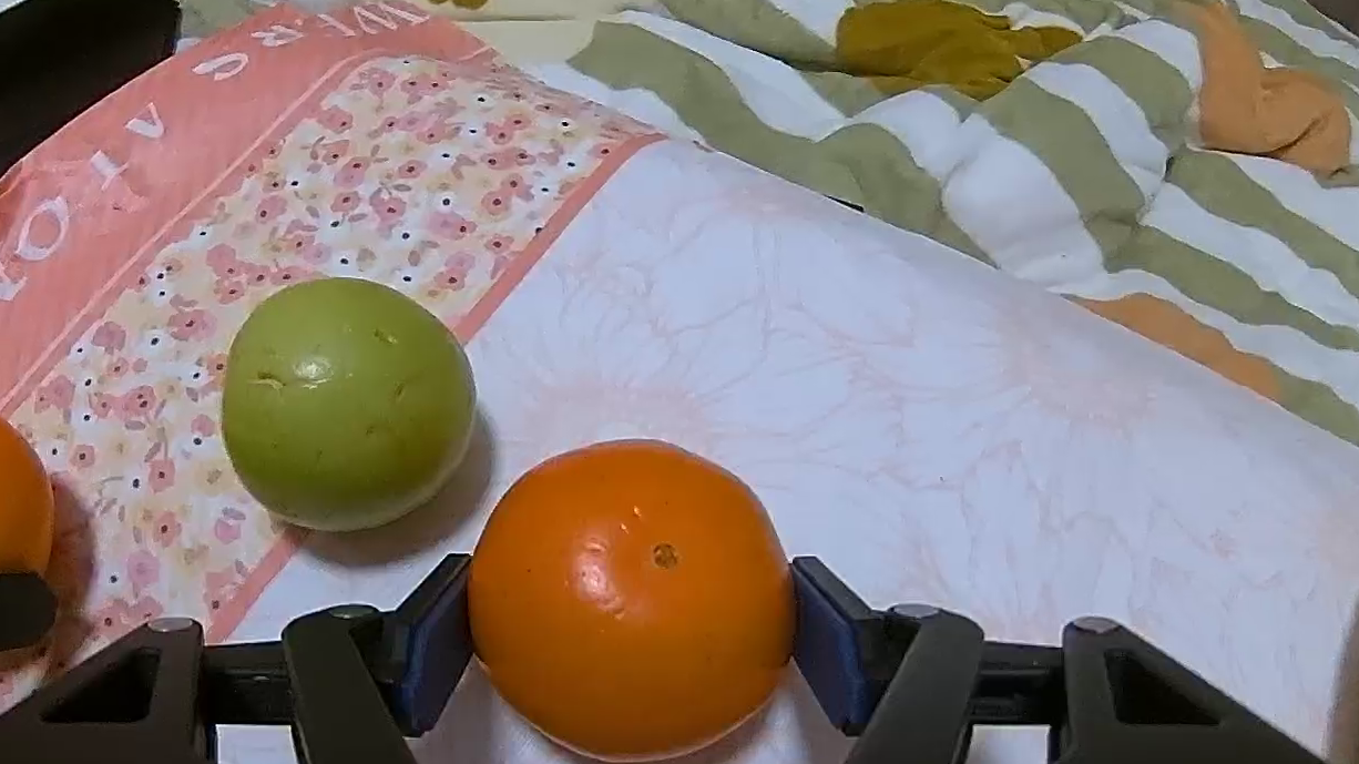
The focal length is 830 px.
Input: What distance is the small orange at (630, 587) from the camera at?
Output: The depth is 117 millimetres.
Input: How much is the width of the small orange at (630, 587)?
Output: Just about 51 millimetres.
